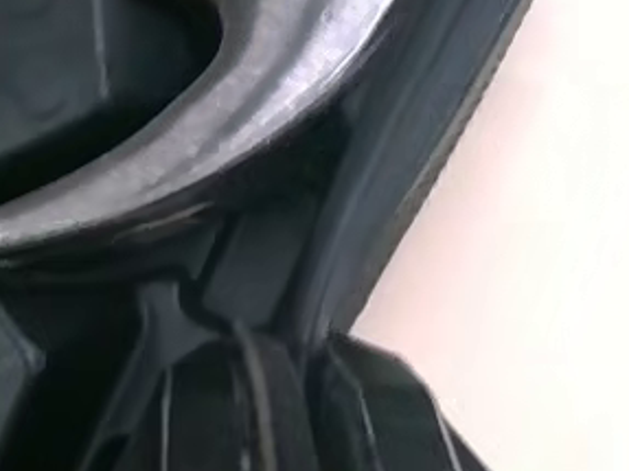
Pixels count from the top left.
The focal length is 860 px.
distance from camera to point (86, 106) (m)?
0.103 metres

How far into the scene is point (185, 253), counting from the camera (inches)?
4.5 inches

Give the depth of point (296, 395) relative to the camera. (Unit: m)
0.077 metres

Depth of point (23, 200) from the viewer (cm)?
10.2 centimetres

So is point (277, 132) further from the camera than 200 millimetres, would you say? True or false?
False

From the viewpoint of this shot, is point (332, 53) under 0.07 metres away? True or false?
False

